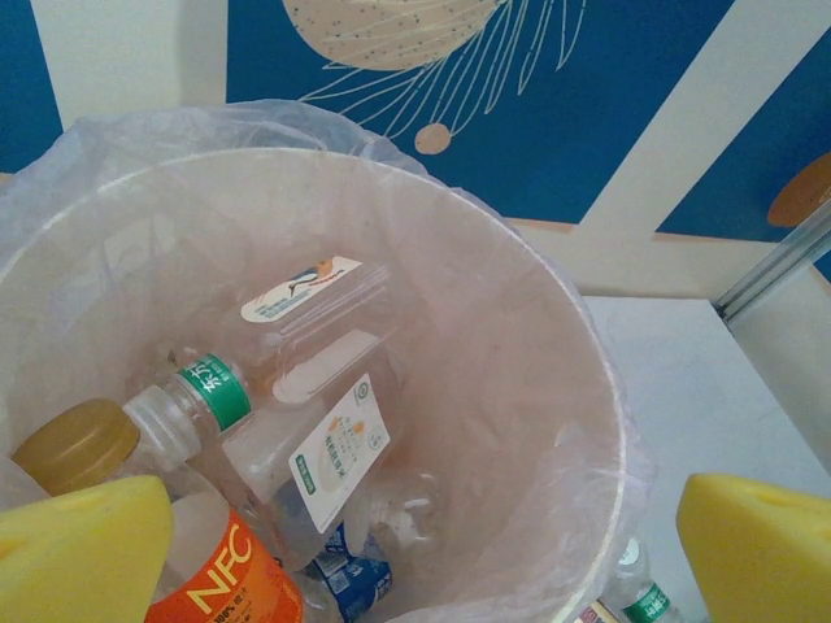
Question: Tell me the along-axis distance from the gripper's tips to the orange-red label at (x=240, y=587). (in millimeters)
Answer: Roughly 75 millimeters

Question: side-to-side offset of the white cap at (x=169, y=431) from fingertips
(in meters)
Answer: 0.118 meters left

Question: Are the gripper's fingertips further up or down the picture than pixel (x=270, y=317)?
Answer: Down

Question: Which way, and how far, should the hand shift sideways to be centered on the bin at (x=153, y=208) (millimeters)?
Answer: 131 millimeters left

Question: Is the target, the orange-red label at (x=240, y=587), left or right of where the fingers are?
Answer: Left

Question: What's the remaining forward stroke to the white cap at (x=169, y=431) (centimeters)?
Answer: Roughly 12.0 centimeters

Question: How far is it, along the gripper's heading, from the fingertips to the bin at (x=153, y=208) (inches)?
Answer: Roughly 6.9 inches

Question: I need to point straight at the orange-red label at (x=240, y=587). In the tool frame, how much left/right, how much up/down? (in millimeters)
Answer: 78 millimeters left / 129 millimeters down

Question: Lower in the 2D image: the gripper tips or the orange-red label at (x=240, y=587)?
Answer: The orange-red label at (x=240, y=587)

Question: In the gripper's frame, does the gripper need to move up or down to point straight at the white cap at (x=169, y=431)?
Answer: Down

